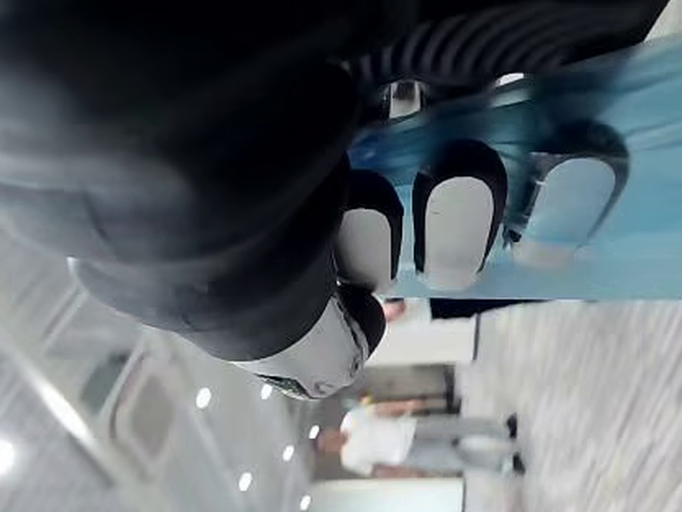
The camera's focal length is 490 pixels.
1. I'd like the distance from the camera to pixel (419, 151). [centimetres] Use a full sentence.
The z-distance from the camera to pixel (419, 151) is 10.9 cm.
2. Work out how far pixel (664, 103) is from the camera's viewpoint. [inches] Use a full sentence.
Looking through the camera, pixel (664, 103) is about 3.7 in away.
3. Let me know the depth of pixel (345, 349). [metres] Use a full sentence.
Looking through the camera, pixel (345, 349) is about 0.108 m away.
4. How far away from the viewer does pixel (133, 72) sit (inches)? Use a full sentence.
The range from the camera to pixel (133, 72) is 1.8 in.
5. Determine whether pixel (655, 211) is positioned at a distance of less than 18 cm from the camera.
yes
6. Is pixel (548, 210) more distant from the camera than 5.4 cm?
yes
